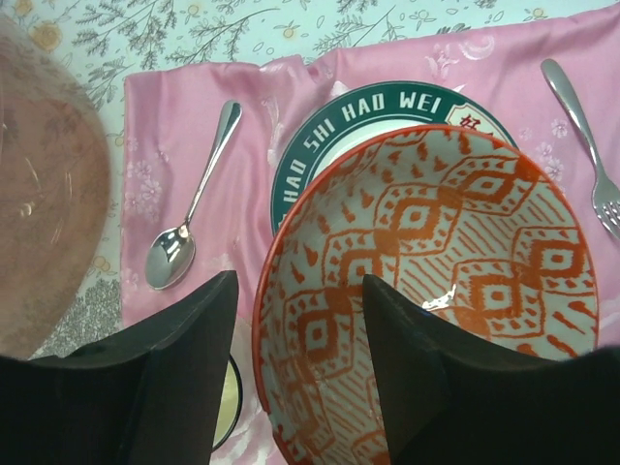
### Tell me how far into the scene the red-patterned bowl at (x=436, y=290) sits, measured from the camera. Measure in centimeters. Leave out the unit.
16.9

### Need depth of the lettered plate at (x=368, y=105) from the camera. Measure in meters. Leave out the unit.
0.302

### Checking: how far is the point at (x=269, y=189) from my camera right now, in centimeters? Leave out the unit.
30.5

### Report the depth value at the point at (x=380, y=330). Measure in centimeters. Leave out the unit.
12.0

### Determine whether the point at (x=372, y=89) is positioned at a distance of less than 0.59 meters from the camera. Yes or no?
yes

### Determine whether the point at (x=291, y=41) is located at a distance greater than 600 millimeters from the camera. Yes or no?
no

